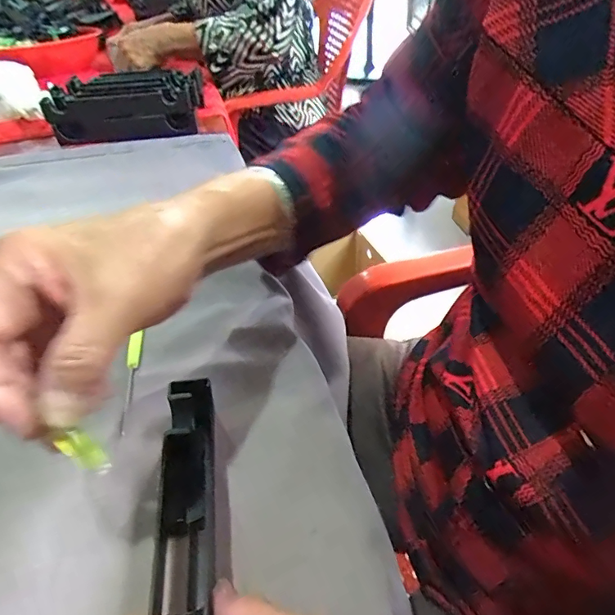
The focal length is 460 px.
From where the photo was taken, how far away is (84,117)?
0.629 m

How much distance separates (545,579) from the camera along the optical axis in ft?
0.741

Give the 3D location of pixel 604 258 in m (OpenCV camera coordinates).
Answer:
(0.114, -0.019, 0.177)

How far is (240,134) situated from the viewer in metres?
0.925

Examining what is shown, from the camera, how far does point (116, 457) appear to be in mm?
272

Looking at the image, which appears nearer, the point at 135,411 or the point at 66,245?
the point at 66,245

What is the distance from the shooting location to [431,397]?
1.044 feet

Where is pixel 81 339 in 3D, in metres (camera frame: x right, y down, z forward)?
(-0.089, 0.013, 0.181)

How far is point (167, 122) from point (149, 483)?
1.849 feet

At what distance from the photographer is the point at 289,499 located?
0.260m

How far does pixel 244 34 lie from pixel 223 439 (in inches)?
30.33

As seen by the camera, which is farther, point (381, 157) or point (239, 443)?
point (381, 157)

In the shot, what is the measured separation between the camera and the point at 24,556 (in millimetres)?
228

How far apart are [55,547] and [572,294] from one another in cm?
26.9

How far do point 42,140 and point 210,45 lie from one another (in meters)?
0.337

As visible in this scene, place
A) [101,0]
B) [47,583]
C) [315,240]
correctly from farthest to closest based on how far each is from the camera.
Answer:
[101,0] → [315,240] → [47,583]

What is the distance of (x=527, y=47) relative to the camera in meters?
0.194

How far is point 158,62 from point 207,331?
760 mm

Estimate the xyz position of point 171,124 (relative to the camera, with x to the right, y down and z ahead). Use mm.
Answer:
(-200, -268, 676)

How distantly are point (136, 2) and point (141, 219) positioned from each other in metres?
2.114

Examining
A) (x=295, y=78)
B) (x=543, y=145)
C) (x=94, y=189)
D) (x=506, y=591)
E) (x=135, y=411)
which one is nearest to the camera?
(x=543, y=145)

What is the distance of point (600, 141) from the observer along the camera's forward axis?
175mm

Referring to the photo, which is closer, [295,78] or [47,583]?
[47,583]
